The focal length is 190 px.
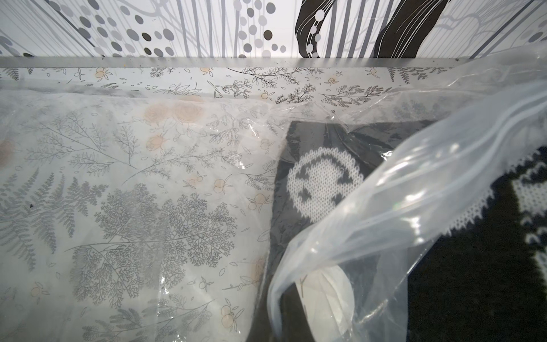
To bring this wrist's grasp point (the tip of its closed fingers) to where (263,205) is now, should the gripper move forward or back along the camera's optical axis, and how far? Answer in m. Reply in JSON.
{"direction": "forward", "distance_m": 0.109}

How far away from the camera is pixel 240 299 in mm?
175

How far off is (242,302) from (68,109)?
300mm

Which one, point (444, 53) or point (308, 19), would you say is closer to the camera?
point (308, 19)

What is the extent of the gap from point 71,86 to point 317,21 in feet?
1.099

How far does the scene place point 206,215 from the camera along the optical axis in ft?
0.655

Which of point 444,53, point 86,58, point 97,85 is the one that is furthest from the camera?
point 444,53

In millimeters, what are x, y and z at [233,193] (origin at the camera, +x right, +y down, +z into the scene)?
(-47, 21, 208)

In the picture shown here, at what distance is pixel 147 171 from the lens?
0.215 metres

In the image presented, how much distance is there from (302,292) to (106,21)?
0.372m

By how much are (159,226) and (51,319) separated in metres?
0.106

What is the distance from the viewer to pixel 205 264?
184 mm

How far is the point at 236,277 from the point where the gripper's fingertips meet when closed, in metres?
0.103

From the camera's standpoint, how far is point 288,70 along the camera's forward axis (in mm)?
268

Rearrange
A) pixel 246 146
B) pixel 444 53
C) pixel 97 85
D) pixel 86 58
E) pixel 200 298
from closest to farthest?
pixel 200 298
pixel 246 146
pixel 97 85
pixel 86 58
pixel 444 53

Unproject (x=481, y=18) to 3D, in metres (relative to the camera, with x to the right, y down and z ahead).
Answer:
(0.281, -0.199, 0.265)

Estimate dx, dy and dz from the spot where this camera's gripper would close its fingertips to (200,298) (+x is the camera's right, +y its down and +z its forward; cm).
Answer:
(-6.9, 5.7, 7.9)

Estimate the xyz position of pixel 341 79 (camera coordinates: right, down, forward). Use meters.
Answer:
(0.089, -0.120, 0.267)

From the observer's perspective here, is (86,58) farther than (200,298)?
Yes

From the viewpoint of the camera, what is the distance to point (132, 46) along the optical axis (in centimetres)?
28.1

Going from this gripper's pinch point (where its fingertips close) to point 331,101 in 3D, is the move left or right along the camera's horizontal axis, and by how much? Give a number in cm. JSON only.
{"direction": "right", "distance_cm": 7.2}

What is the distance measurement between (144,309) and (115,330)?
2.5 centimetres

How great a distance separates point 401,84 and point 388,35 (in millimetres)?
75

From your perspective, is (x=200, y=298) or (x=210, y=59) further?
(x=210, y=59)

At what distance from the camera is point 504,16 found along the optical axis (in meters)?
0.264

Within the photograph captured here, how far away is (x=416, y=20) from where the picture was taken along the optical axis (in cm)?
26.4

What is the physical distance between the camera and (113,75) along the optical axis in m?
0.257
